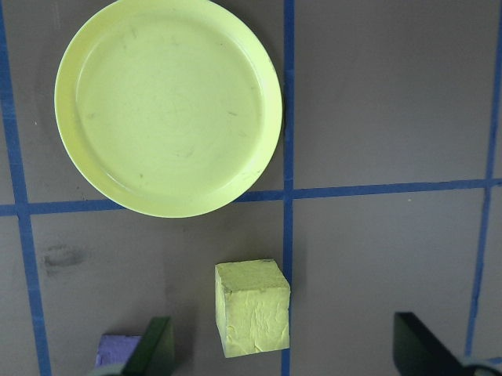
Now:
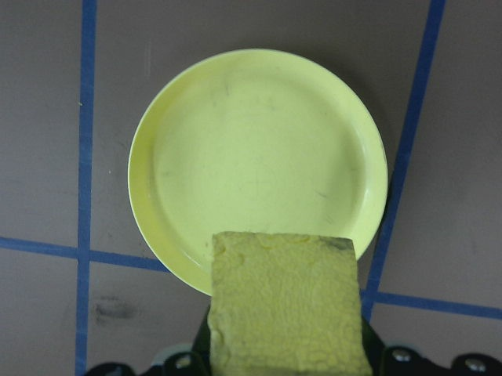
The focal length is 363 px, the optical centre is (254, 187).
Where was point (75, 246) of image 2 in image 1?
[12, 203]
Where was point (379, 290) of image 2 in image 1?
[294, 187]
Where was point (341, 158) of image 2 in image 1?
[241, 80]
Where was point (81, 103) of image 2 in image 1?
out of view
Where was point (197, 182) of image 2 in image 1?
[122, 120]
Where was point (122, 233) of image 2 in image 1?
[59, 180]
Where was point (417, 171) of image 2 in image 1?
[302, 83]
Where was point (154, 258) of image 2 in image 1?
[95, 197]
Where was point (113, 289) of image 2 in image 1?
[59, 238]
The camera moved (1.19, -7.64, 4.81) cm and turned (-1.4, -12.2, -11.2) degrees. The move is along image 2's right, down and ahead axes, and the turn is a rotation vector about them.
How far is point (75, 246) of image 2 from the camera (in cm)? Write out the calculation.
In image 1: (12, 203)
Lens distortion: small
Without the rotation = (12, 203) rotated by (1.4, 12.2, 11.2) degrees = (113, 158)
Disparity in y = 158 - 246 = -88 px
Pixels from centre = 158 - 187 = -29 px
Depth = (focal length · move down - pixels from centre · move ahead) / disparity = (363 · (-7.64) - (-29) · 4.81) / (-88) = (-2773.32 - (-139.49)) / (-88) = -2633.83 / (-88) = 29.9 cm
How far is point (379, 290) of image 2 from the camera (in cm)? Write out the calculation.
In image 1: (294, 187)
Lens distortion: small
Without the rotation = (294, 187) rotated by (1.4, 12.2, 11.2) degrees = (375, 194)
Disparity in y = 194 - 290 = -96 px
Pixels from centre = 194 - 187 = 7 px
Depth = (focal length · move down - pixels from centre · move ahead) / disparity = (363 · (-7.64) - 7 · 4.81) / (-96) = (-2773.32 - 33.67) / (-96) = -2806.99 / (-96) = 29.2 cm
